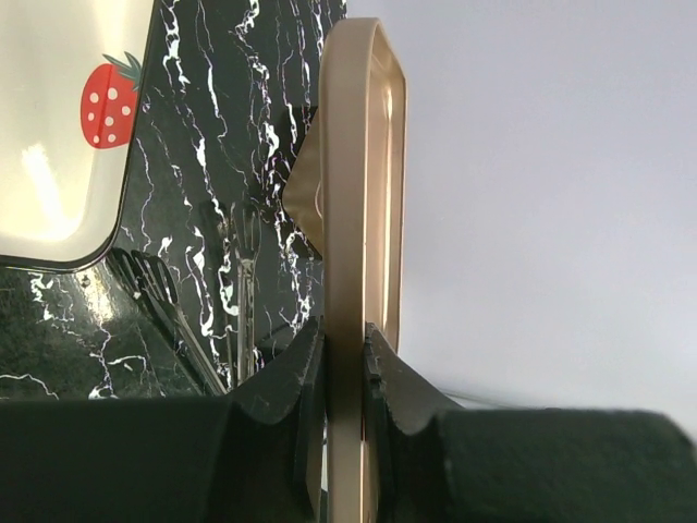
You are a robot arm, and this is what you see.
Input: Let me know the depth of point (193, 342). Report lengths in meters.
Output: about 0.450 m
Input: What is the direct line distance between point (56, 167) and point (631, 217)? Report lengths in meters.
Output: about 0.763 m
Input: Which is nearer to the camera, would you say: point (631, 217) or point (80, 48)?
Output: point (80, 48)
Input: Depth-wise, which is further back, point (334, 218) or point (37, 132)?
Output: point (37, 132)
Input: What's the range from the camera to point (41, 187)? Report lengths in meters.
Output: about 0.294 m
